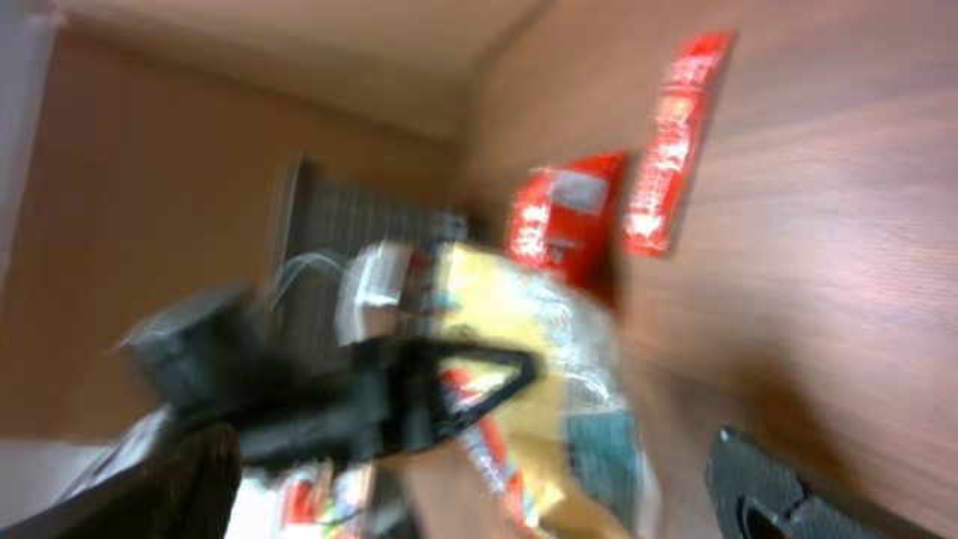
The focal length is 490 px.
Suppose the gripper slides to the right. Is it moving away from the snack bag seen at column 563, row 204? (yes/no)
No
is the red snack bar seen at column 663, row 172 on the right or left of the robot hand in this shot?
right
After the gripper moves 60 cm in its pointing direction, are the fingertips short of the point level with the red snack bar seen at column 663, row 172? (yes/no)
No
